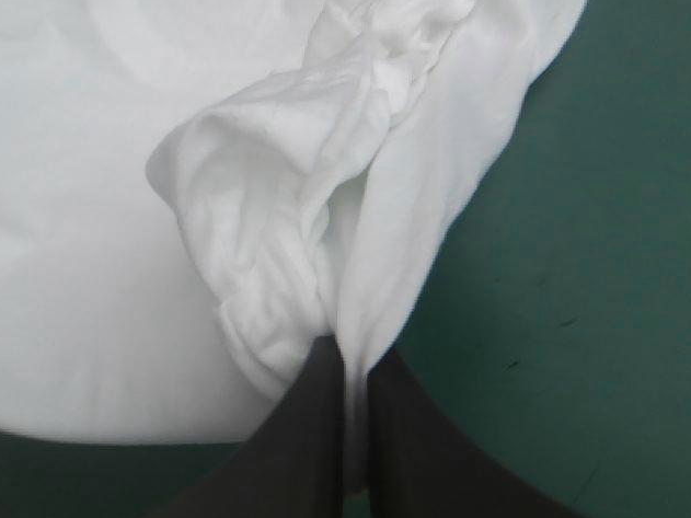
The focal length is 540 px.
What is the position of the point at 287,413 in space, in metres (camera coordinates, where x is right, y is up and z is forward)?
(-0.009, -0.025, 0.088)

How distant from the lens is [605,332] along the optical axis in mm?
268

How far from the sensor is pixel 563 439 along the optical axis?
270 millimetres

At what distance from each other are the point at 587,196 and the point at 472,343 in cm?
9.2

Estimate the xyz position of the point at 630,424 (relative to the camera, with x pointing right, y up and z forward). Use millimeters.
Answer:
(136, -79, 266)

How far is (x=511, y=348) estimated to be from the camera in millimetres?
273

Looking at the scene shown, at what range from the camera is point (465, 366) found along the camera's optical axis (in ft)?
0.906

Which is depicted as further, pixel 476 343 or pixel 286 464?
pixel 476 343

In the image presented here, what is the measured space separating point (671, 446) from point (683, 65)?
0.599ft

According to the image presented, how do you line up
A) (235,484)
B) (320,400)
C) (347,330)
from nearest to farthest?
1. (235,484)
2. (320,400)
3. (347,330)

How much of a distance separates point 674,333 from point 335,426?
23.5 centimetres

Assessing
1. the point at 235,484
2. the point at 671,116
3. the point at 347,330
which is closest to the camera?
the point at 235,484

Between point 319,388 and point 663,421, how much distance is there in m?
0.236

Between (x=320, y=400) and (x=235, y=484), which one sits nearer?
(x=235, y=484)

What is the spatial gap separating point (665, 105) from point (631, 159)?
3.0 centimetres

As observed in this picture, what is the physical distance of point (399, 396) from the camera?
0.300ft

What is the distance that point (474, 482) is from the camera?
6.8 cm

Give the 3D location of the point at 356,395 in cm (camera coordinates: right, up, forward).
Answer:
(0.2, -2.7, 11.0)

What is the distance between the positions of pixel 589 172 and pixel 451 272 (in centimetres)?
8.3

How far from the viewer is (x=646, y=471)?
0.264m

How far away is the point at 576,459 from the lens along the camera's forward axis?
0.882ft

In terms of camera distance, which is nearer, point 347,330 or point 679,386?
point 347,330

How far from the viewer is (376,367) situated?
0.334 ft
